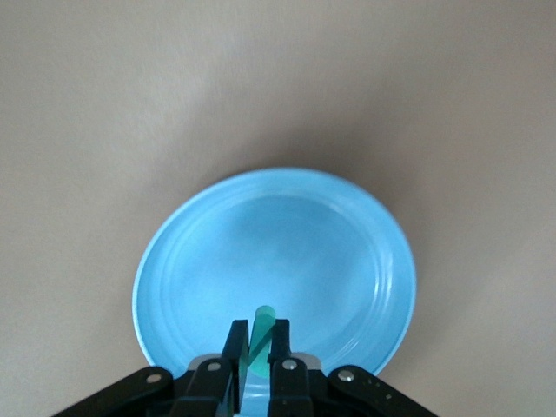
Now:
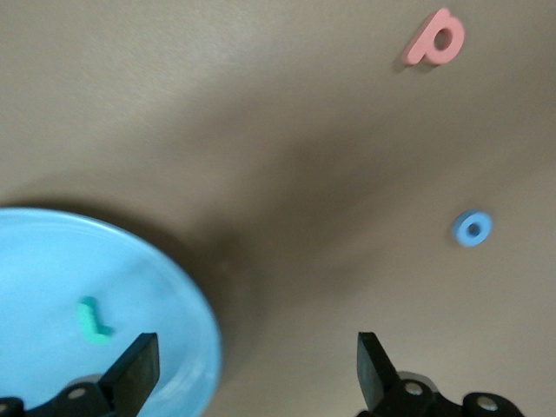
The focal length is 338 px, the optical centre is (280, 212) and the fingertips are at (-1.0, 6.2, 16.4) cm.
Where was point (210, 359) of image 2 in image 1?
[406, 265]
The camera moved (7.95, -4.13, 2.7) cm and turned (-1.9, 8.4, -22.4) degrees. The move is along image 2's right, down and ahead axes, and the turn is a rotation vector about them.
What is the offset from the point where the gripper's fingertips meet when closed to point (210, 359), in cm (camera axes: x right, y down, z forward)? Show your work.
In image 1: (406, 265)
Lens distortion: small
Corrected for the turn = (406, 265) rotated by (1.9, -8.4, 22.4) degrees = (327, 285)
Disparity in x = 327 - 210 = 117 px
Pixels from centre = 327 - 280 = 47 px
Depth = (focal length · move right - pixels from centre · move ahead) / disparity = (338 · 7.95 - 47 · 2.7) / 117 = (2687.1 - 126.9) / 117 = 2560.2 / 117 = 21.9 cm
Right of the camera = (x - centre x) · depth / focal length = (210 - 280) · 21.9 / 338 = -4.5 cm
Down from the camera = (y - centre y) · depth / focal length = (359 - 212) · 21.9 / 338 = 9.5 cm
From the fingertips = (right, down, depth) - fingertips = (-4.5, 9.5, 21.9) - (-1.0, 6.2, 16.4) = (-3.5, 3.3, 5.5) cm
Between the fingers? no
